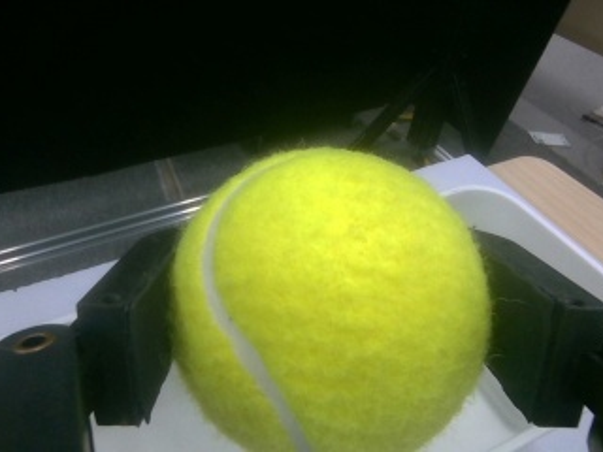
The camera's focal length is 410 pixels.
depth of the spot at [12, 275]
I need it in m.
about 1.000 metres
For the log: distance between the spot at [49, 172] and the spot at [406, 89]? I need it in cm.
about 106.7 centimetres
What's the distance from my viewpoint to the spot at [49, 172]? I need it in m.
about 1.026 metres
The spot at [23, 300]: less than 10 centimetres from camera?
no
